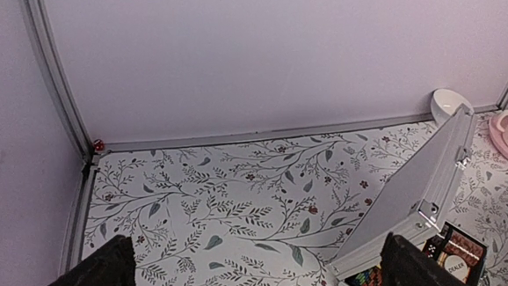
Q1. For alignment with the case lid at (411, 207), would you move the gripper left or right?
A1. Right, I think.

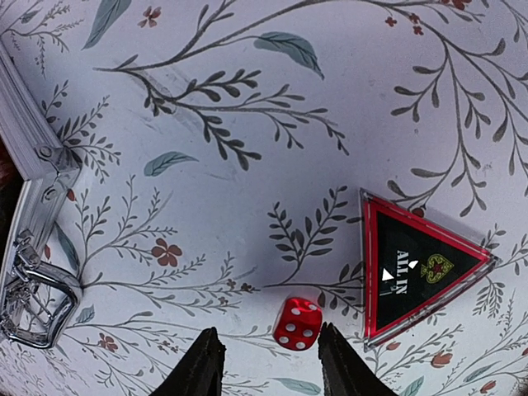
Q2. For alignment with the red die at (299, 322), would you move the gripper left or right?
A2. Right, I think.

